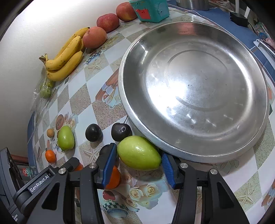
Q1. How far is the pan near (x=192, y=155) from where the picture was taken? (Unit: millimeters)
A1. 86

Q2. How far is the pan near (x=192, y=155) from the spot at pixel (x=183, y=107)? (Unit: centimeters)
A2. 6.6

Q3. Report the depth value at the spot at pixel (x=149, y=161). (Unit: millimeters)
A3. 97

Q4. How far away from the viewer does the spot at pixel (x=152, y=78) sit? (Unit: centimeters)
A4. 15.2

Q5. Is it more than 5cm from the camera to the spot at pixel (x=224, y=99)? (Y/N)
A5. Y

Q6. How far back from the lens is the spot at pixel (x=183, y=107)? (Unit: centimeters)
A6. 12.8

